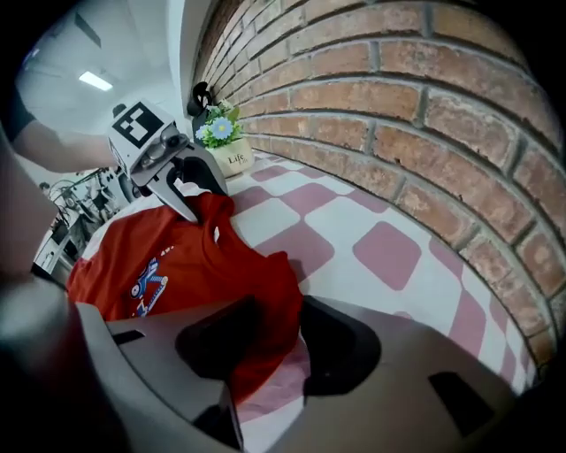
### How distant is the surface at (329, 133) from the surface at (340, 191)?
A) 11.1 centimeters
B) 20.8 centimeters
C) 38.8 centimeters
A) 11.1 centimeters

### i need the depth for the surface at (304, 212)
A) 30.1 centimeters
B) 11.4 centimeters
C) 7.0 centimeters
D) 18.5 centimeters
D) 18.5 centimeters

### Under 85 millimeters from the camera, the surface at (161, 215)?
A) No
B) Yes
A) No

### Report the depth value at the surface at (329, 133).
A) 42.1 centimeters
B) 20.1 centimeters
B) 20.1 centimeters

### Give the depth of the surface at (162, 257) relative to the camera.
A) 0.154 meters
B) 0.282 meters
A) 0.154 meters

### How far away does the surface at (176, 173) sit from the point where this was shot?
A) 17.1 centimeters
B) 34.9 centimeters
A) 17.1 centimeters

